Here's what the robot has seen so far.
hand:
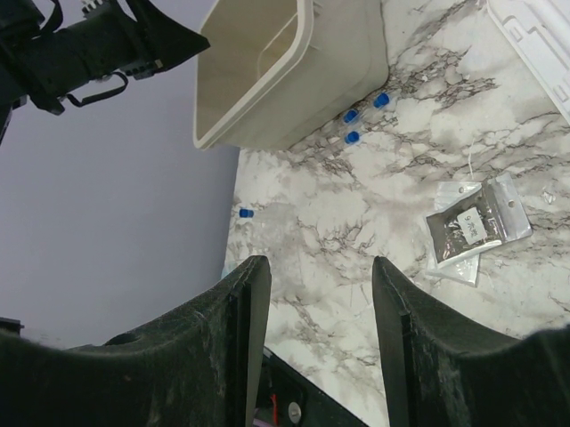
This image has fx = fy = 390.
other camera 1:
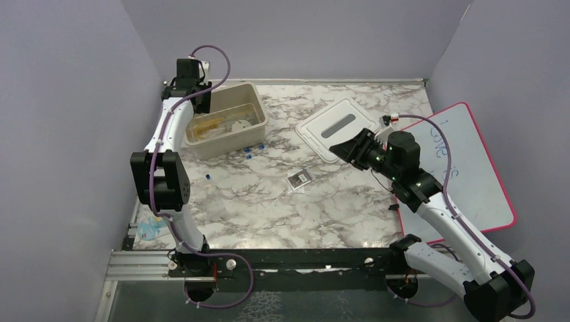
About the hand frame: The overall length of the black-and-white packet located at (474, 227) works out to 4 inches.
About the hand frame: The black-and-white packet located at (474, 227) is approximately 2 inches in width.
